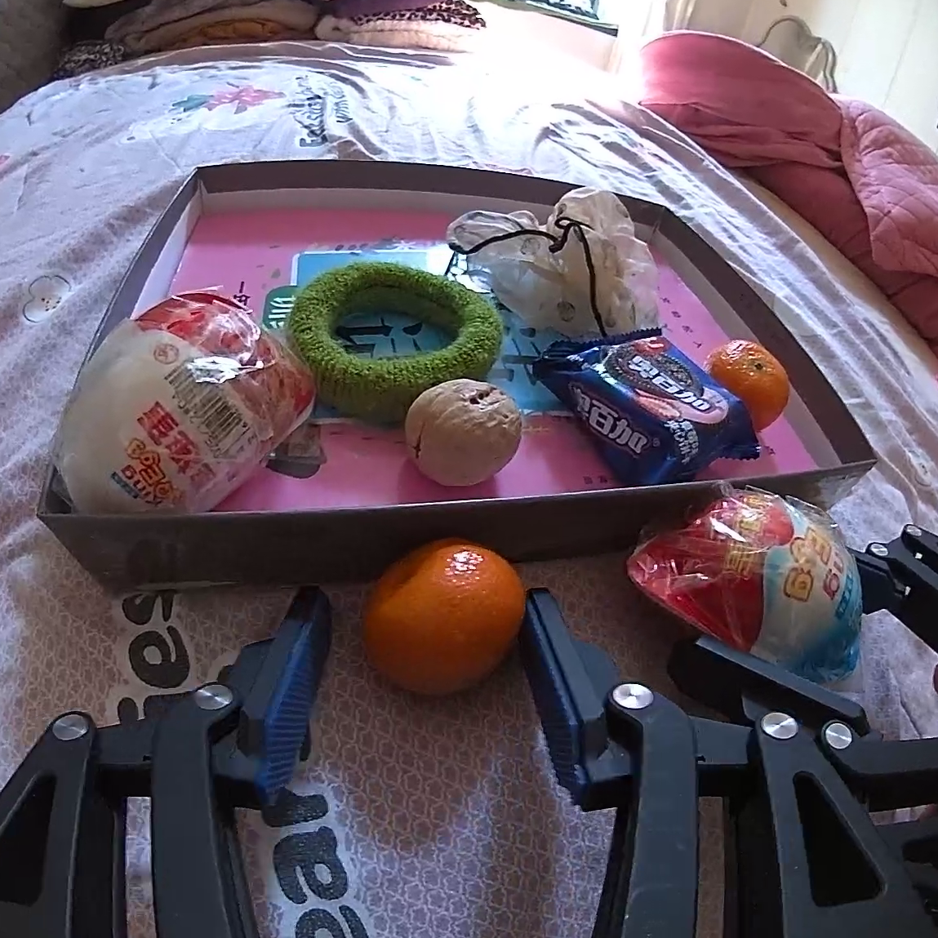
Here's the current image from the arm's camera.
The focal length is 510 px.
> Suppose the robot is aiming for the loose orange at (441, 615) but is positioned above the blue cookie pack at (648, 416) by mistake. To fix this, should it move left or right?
Left
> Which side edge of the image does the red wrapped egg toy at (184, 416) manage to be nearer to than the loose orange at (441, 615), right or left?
Left
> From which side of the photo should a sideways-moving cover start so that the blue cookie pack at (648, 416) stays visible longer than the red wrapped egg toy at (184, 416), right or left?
Left
